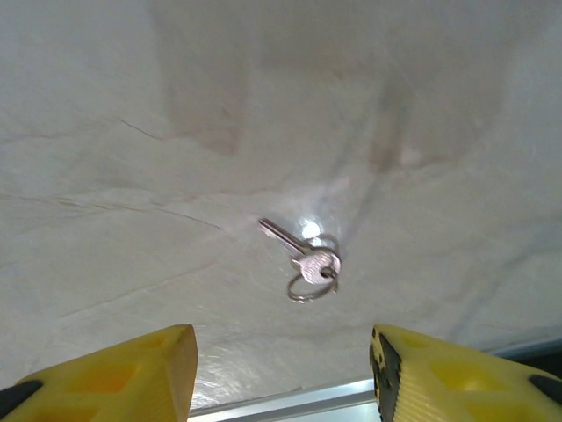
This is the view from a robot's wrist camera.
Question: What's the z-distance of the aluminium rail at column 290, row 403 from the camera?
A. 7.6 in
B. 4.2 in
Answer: A

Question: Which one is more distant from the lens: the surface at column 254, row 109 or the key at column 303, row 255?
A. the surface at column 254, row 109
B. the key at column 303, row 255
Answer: B

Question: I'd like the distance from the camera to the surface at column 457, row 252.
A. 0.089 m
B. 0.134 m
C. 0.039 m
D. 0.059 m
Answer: B

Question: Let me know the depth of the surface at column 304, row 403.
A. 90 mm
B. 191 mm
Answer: B

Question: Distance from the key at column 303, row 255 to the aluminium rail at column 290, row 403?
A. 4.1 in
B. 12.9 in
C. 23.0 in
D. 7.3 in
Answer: A

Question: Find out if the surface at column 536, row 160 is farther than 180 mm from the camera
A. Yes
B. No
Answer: B

